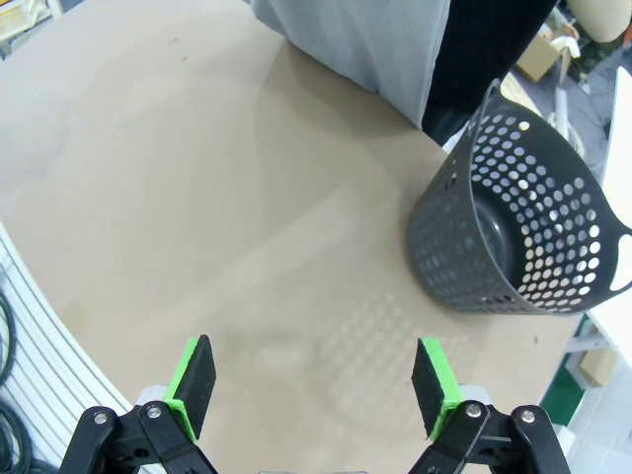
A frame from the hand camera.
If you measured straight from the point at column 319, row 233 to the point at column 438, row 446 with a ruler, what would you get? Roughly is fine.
The distance is about 407 millimeters.

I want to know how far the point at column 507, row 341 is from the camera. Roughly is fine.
The depth is 484 millimeters.

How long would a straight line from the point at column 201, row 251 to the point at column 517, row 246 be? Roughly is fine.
I'd say 466 millimeters.

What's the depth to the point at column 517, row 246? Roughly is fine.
Approximately 502 millimeters.

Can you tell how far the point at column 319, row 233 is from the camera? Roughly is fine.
Estimated at 477 millimeters.

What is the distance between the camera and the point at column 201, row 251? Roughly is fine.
Close to 443 millimeters.

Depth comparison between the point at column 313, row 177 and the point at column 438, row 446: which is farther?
My answer is the point at column 313, row 177.

